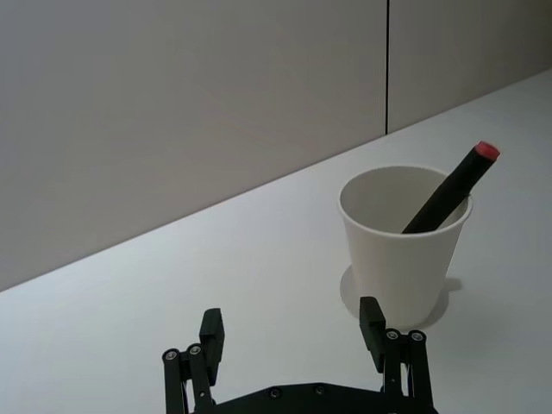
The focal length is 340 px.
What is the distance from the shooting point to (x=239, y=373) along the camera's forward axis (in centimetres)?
26.8

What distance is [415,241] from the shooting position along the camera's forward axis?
0.208m

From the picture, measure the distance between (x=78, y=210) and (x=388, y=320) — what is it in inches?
14.20

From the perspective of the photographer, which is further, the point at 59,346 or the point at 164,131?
the point at 164,131

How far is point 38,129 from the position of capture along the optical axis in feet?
1.132

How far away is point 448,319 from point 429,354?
39 millimetres

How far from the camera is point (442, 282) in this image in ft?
0.843

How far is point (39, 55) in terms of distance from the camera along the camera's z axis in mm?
319

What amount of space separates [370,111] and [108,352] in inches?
18.31

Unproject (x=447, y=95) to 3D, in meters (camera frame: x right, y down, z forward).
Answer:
(0.295, -0.185, 0.586)

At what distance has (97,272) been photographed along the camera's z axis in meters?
0.395

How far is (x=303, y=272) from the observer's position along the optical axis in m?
0.344

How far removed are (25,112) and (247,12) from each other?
25.6cm

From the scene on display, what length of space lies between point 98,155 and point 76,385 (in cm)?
23.3

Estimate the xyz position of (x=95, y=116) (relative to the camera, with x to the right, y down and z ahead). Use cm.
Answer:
(-19.6, -9.2, 36.4)

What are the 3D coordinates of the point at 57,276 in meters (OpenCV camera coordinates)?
(-0.262, 0.089, 0.400)

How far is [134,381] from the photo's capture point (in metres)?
0.274

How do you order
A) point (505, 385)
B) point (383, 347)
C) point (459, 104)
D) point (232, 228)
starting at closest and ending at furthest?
point (383, 347) → point (505, 385) → point (232, 228) → point (459, 104)

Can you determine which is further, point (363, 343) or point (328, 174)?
point (328, 174)

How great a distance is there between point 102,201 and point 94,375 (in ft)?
0.663

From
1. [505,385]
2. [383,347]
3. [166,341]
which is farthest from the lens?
[166,341]

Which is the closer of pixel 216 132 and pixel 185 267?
pixel 185 267

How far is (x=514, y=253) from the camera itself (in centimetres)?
33.1
